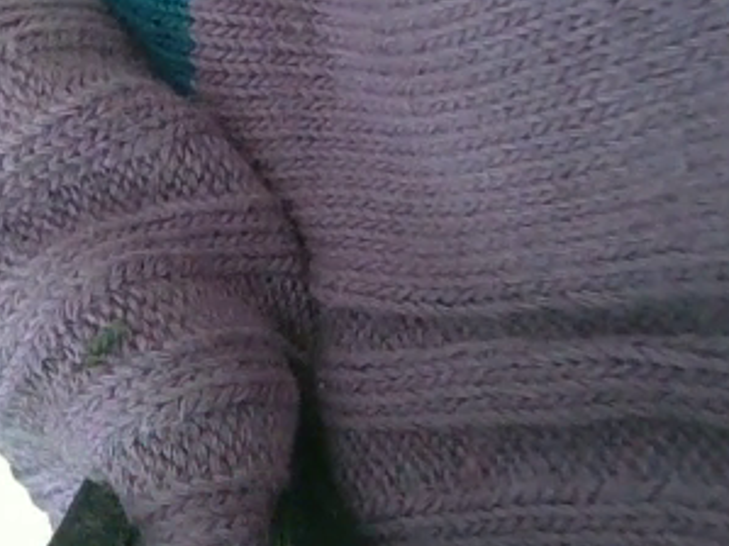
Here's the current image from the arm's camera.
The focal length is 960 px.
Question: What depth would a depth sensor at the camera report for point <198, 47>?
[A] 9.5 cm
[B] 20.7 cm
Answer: A

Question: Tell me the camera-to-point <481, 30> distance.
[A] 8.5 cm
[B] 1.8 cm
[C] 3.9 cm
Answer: A

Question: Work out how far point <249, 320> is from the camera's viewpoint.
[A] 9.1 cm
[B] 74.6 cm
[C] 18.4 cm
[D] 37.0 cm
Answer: A

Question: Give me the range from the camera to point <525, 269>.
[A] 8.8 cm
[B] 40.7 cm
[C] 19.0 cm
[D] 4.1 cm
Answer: A

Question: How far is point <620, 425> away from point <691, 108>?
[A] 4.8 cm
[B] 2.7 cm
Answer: B

